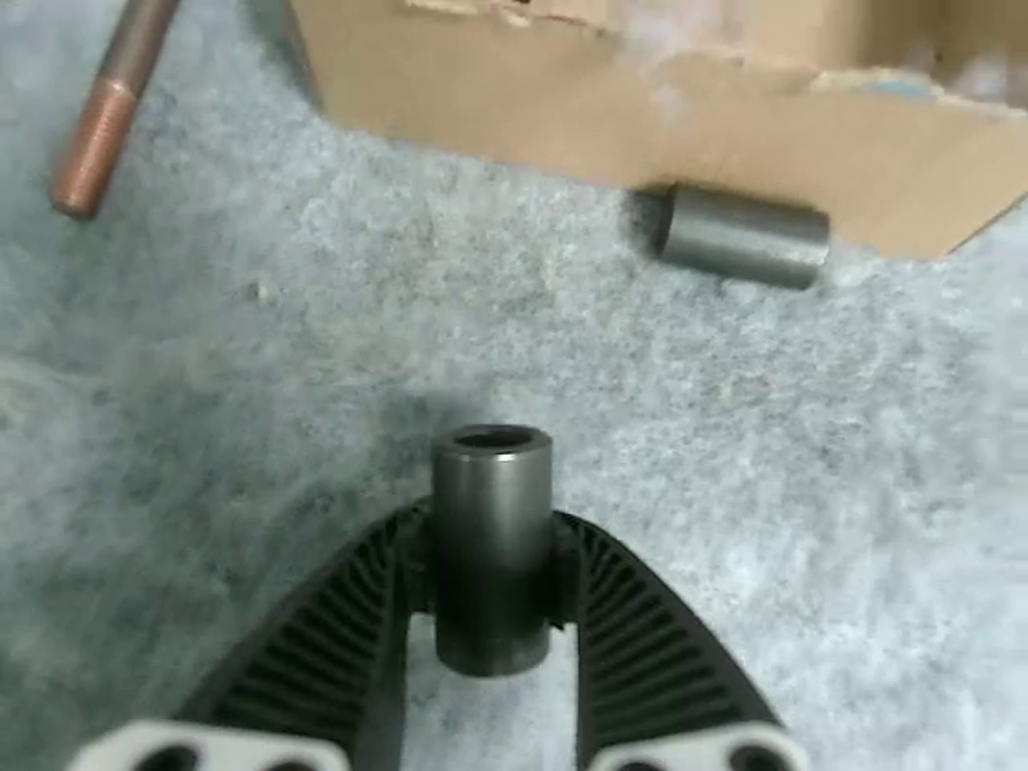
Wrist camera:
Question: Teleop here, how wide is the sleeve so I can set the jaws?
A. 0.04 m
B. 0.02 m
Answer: B. 0.02 m

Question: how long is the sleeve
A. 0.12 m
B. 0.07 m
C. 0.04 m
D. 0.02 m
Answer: C. 0.04 m

